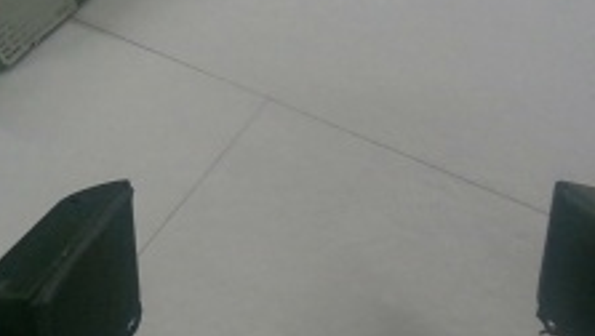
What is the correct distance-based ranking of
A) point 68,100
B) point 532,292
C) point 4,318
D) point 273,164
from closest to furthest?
point 4,318 → point 532,292 → point 273,164 → point 68,100

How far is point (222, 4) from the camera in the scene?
0.687 feet

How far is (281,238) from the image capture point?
15.2 centimetres

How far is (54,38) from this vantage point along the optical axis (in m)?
0.205

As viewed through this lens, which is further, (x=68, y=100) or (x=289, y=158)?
(x=68, y=100)

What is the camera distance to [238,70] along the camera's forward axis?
189 mm

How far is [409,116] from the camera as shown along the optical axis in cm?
17.3

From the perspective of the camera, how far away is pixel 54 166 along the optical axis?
0.563 ft

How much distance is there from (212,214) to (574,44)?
0.124m

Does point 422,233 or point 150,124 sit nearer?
point 422,233

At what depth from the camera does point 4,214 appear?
0.534 ft

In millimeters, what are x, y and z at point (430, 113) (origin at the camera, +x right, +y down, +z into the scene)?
(39, -16, 173)

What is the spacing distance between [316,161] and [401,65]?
0.045m

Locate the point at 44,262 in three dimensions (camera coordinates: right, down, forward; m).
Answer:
(-0.031, 0.012, 0.070)

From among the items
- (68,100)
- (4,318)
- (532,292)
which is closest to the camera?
(4,318)

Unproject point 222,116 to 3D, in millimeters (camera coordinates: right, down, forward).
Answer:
(-23, -16, 178)

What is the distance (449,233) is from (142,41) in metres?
0.122

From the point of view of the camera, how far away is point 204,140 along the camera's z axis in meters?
0.173

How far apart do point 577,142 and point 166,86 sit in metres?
0.124

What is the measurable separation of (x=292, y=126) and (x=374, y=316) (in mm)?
63

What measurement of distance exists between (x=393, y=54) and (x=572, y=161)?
63 mm

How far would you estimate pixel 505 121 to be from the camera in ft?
0.553

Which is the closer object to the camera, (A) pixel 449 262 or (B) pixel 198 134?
(A) pixel 449 262
